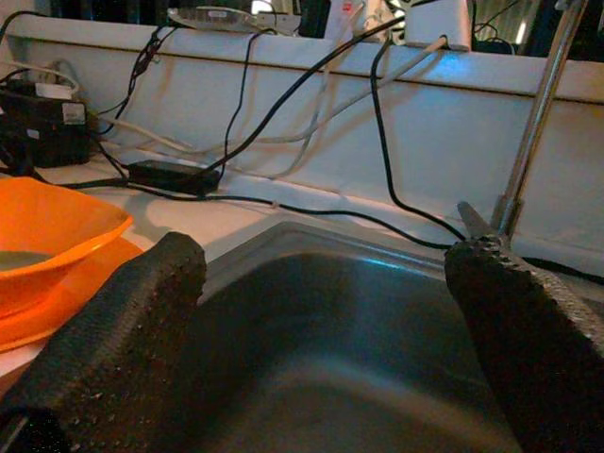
From where the picture was taken, the spot at pixel (272,31) is about 51.4 centimeters away.
The distance between the lens and the sink at (330,341) is 47.5 centimeters.
Of the spot at pixel (513,130) and the spot at pixel (478,288), the more remote from the camera is the spot at pixel (513,130).
